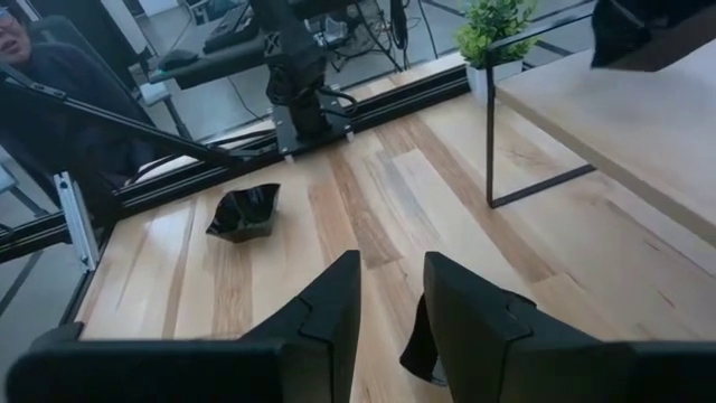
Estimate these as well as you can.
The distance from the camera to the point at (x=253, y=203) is 493 mm.
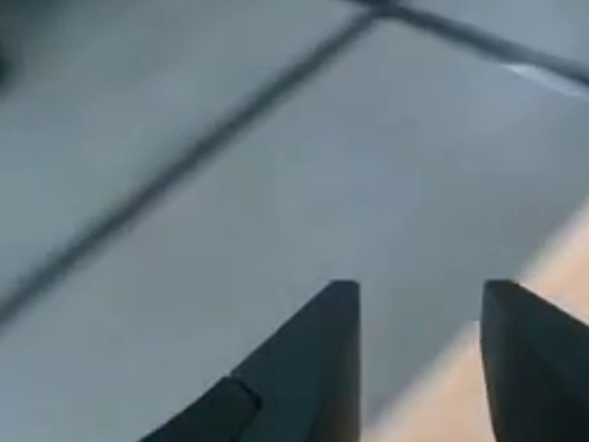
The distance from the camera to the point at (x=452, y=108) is 1675 mm.
